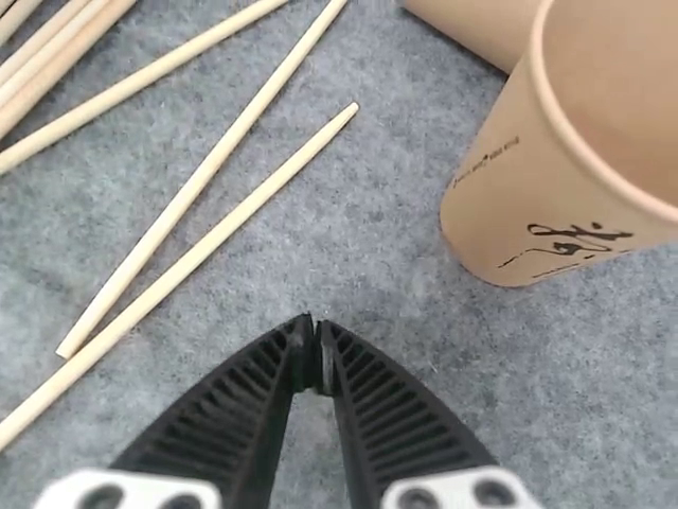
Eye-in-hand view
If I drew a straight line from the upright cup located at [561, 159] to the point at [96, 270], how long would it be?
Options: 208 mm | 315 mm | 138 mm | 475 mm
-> 138 mm
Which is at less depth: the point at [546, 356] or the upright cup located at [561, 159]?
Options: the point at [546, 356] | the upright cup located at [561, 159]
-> the upright cup located at [561, 159]
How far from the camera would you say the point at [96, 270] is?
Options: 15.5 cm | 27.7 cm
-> 15.5 cm
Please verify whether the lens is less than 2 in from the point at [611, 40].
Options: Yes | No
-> No
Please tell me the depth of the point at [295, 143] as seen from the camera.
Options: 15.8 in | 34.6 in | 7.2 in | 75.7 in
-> 7.2 in
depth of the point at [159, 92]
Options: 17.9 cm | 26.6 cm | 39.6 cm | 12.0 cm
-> 17.9 cm
